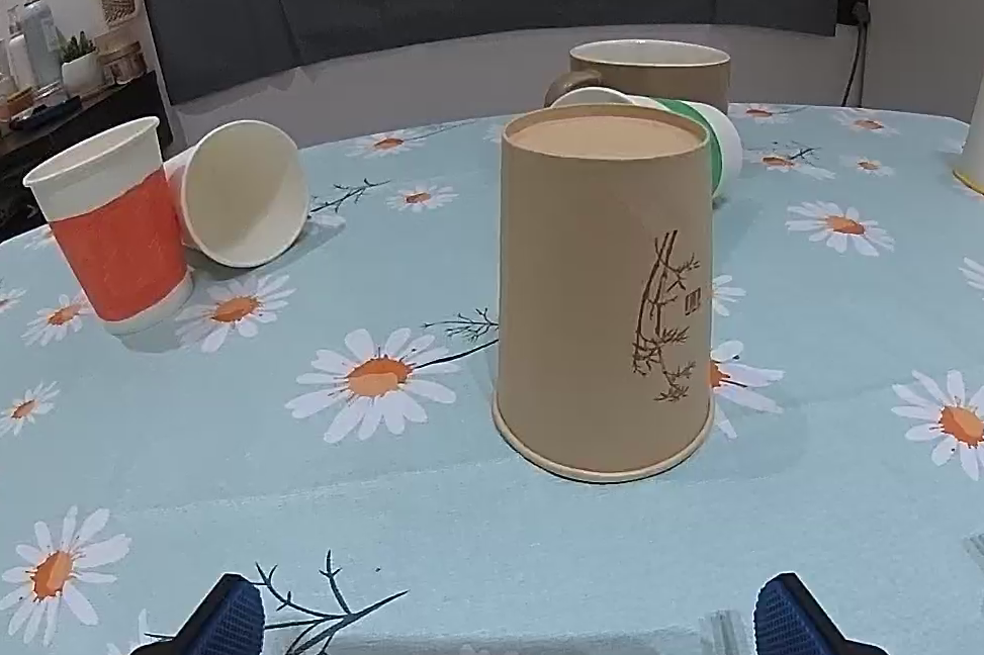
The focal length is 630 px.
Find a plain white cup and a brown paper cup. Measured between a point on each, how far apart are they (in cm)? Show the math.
Plain white cup: pixel (241, 184), depth ≈ 28.2 cm
Brown paper cup: pixel (606, 202), depth ≈ 12.8 cm
Offset across the image ≈ 17.0 cm
Depth offset = 28.2 - 12.8 = 15.4 cm
Straight-line distance = √(offset across the image² + depth offset²) = √(17.0² + 15.4²) = 22.9 cm
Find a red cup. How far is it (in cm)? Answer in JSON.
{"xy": [105, 197], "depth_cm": 21.6}
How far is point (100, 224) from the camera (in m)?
0.222
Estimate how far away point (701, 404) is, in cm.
17.3
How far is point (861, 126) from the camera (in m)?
0.434
